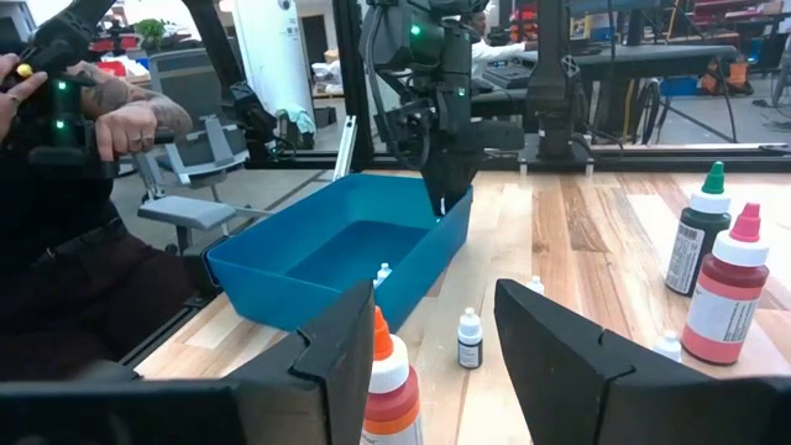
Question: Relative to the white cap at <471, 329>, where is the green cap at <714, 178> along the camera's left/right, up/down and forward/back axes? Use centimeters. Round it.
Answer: right 21 cm; up 12 cm; forward 3 cm

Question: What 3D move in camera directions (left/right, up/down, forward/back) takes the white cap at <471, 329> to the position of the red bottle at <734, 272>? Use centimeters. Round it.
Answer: right 17 cm; up 5 cm; back 4 cm

